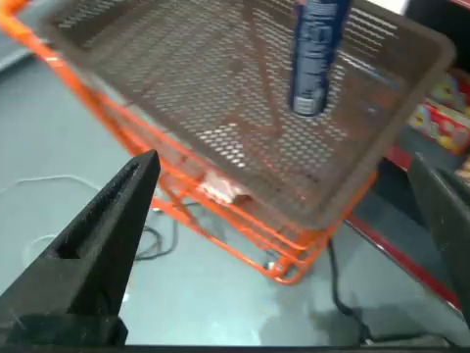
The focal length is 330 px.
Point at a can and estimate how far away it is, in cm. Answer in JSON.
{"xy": [315, 54], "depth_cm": 41.9}
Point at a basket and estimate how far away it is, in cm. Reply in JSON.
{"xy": [190, 79], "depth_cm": 58.4}
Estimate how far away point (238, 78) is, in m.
0.580
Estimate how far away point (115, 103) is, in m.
0.557
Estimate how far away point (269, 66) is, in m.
0.583
